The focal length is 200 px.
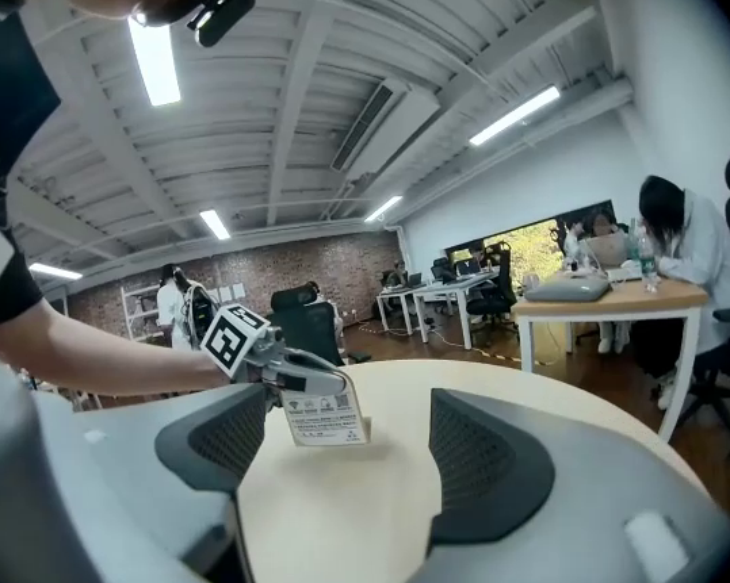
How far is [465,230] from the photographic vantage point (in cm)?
391.3

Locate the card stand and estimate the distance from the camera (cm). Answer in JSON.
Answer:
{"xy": [323, 420], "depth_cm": 25.8}

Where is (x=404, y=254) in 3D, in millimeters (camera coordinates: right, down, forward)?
(1043, -962, 5363)

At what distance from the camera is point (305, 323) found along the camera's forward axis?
130.6 cm

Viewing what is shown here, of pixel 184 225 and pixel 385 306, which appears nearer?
pixel 184 225

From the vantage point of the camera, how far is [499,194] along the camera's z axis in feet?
10.127

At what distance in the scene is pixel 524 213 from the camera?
285.8 centimetres

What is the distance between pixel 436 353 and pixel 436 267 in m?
2.547

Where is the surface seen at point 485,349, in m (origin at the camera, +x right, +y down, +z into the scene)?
(1.270, 0.608, 1.984)

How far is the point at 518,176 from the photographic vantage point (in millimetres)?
2703

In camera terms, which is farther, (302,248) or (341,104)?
(302,248)

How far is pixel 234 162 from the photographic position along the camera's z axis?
2.005 meters

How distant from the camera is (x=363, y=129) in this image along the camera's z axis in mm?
1789

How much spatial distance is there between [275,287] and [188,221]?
6.917ft

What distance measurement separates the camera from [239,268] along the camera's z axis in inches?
146.13

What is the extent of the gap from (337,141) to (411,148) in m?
0.942

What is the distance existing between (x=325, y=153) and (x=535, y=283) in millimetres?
3872

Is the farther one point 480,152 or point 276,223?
point 276,223
